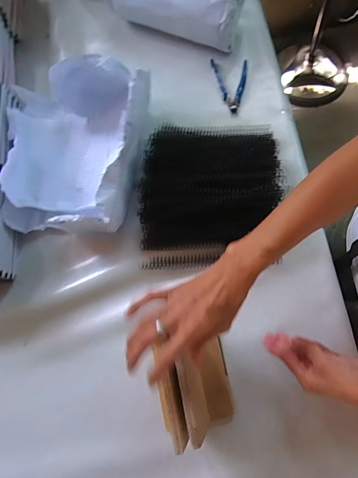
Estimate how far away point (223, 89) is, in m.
0.59
